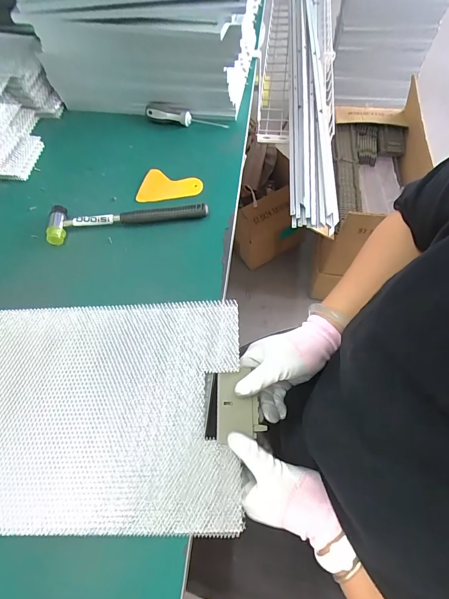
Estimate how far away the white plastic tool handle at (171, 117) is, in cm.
59.7
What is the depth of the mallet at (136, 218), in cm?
50.7
